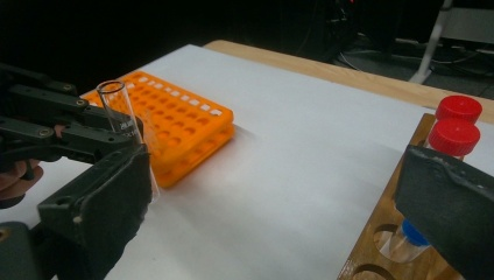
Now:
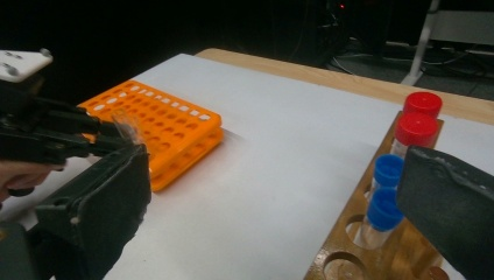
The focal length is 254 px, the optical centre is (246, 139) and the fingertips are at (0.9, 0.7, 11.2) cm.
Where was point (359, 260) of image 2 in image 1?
[389, 274]
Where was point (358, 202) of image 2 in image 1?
[385, 211]
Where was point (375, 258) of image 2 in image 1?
[406, 272]
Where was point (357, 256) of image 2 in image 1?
[386, 269]
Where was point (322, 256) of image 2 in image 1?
[349, 267]
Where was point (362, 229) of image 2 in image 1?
[393, 241]
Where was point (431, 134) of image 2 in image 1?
[472, 143]
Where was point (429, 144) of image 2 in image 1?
[467, 152]
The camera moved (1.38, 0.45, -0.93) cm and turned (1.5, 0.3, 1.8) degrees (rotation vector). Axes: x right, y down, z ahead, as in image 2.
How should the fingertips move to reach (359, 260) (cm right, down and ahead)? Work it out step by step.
Same point in image 1: (389, 274)
Lens distortion: small
Corrected for the turn = (389, 274) rotated by (-1.5, -0.3, -1.8) degrees = (394, 278)
Parallax in x = 394 - 359 = 35 px
Pixels from centre = 394 - 246 = 148 px
Depth = (focal length * move right - pixels from centre * move ahead) / parallax = (254 * 1.38 - 148 * (-0.93)) / 35 = (350.52 - (-137.64)) / 35 = 488.16 / 35 = 13.9 cm
Right of the camera = (x - centre x) * depth / focal length = (359 - 246) * 13.9 / 254 = 6.2 cm
Down from the camera = (y - centre y) * depth / focal length = (260 - 139) * 13.9 / 254 = 6.6 cm
From the fingertips = (right, down, depth) - fingertips = (6.2, 6.6, 13.9) - (0.9, 0.7, 11.2) = (5.3, 5.9, 2.7) cm
Between the fingers? no
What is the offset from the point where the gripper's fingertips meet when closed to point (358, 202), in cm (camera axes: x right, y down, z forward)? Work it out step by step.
Same point in image 1: (385, 211)
Lens distortion: small
Corrected for the turn = (385, 211) rotated by (-1.5, -0.3, -1.8) degrees = (387, 214)
Parallax in x = 387 - 358 = 29 px
Pixels from centre = 387 - 246 = 141 px
Depth = (focal length * move right - pixels from centre * move ahead) / parallax = (254 * 1.38 - 141 * (-0.93)) / 29 = (350.52 - (-131.13)) / 29 = 481.65 / 29 = 16.6 cm
Right of the camera = (x - centre x) * depth / focal length = (358 - 246) * 16.6 / 254 = 7.3 cm
Down from the camera = (y - centre y) * depth / focal length = (202 - 139) * 16.6 / 254 = 4.1 cm
From the fingertips = (right, down, depth) - fingertips = (7.3, 4.1, 16.6) - (0.9, 0.7, 11.2) = (6.4, 3.4, 5.4) cm
Between the fingers? no
